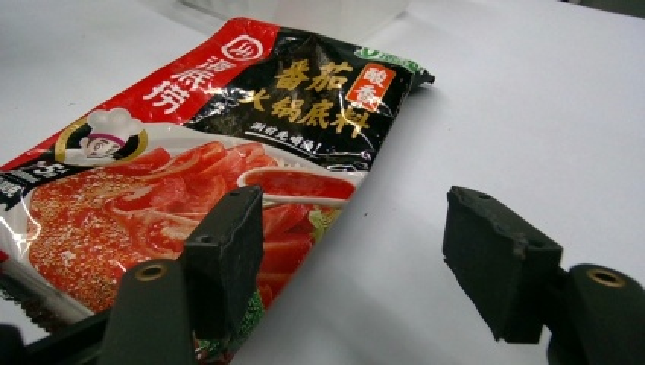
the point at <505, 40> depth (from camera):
27.2 centimetres
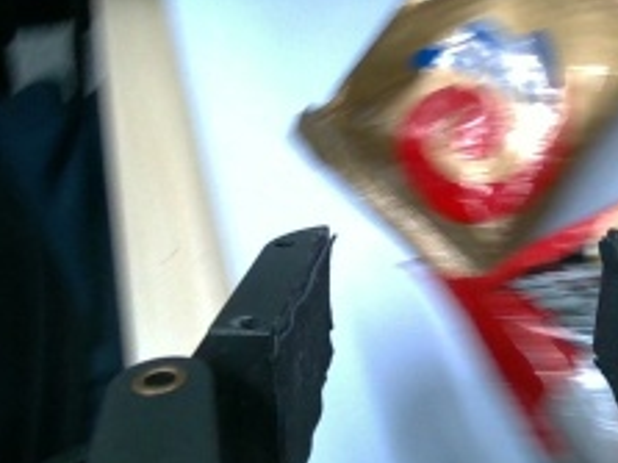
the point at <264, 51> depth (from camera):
25.7 centimetres
